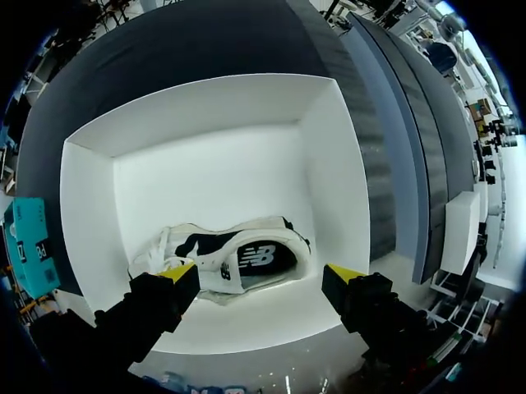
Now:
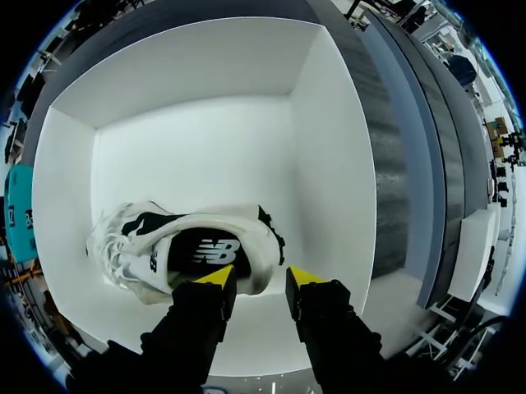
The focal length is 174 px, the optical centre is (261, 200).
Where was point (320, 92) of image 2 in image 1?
[328, 132]
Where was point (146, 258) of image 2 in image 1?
[219, 272]
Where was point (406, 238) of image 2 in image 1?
[394, 226]
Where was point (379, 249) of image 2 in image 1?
[373, 238]
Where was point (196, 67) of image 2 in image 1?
[224, 107]
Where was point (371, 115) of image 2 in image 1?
[360, 129]
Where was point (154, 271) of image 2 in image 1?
[228, 279]
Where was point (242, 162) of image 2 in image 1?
[265, 183]
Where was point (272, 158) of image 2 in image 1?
[288, 178]
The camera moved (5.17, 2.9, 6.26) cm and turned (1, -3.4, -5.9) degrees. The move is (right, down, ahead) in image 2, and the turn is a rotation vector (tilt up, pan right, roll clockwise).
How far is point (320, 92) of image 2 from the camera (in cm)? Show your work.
Same point in image 1: (328, 132)
Lens distortion: too large to triangulate
Depth by eye ≈ 13.8 cm
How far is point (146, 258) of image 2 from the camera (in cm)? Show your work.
Same point in image 1: (219, 272)
Lens distortion: too large to triangulate
Depth by eye ≈ 11.9 cm
